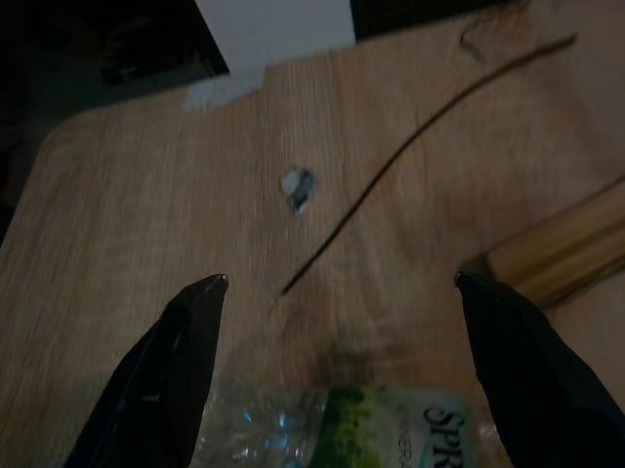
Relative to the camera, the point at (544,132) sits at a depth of 187 mm.
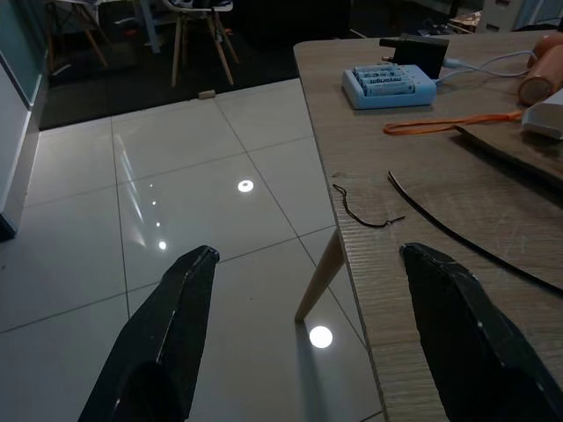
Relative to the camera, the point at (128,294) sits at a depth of 1092 mm.
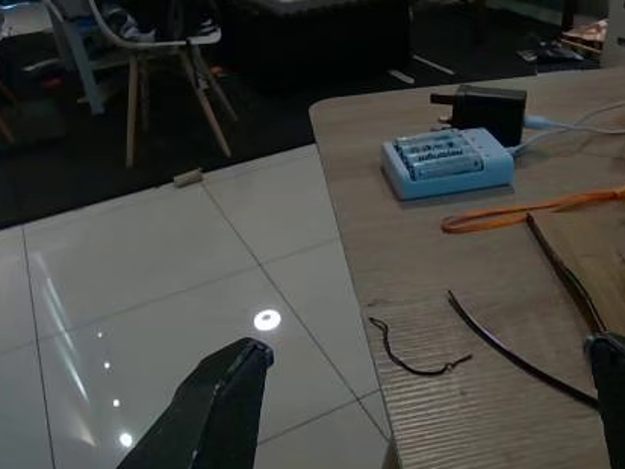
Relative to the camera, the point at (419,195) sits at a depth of 427 mm.
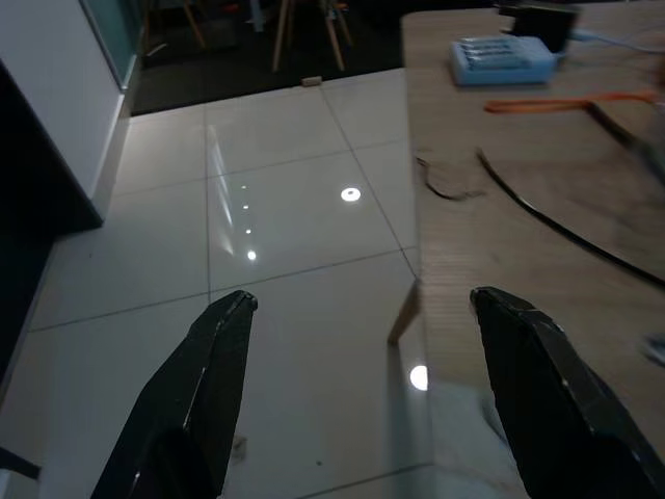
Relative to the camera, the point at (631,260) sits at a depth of 224 mm.
